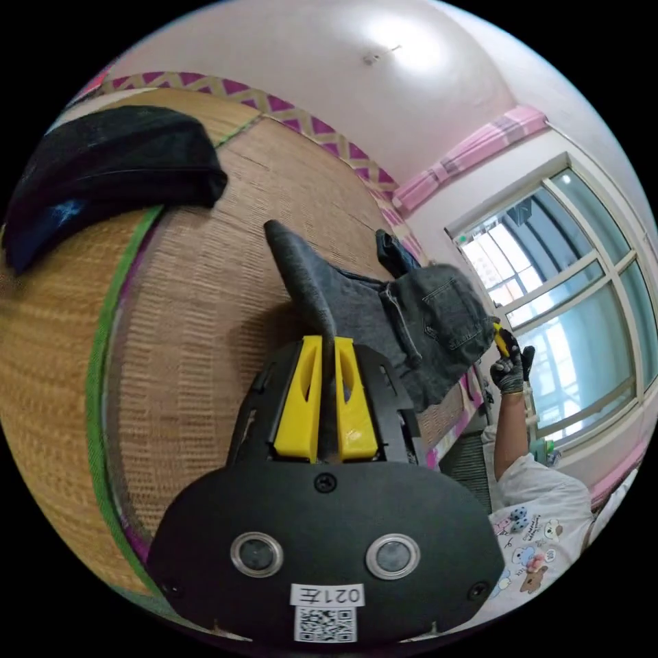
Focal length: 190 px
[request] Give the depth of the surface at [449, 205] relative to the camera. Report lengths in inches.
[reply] 50.3
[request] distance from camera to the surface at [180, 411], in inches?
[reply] 5.1
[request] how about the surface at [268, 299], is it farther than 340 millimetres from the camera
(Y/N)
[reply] N.
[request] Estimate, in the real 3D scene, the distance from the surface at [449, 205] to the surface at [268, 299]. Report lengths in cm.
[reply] 185.8
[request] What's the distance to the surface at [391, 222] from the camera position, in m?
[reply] 1.139
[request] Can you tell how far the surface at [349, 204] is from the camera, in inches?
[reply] 26.2
